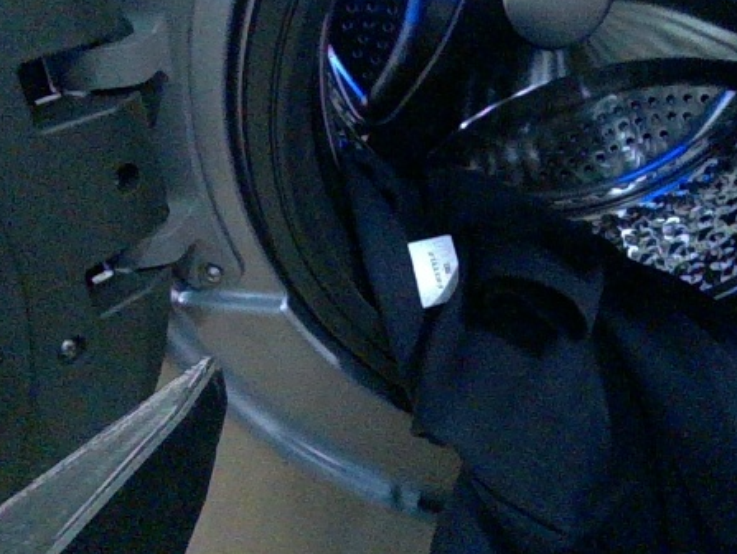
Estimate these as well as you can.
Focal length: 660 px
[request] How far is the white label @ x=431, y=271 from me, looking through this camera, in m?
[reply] About 0.354 m
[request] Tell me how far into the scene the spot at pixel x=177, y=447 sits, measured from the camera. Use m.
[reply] About 0.086 m
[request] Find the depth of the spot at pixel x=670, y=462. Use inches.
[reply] About 12.6 in
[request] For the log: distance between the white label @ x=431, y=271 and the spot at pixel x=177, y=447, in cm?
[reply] About 27.5 cm
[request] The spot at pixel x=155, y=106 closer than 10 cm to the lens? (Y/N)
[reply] N
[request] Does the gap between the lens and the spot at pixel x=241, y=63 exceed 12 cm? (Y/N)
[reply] Y
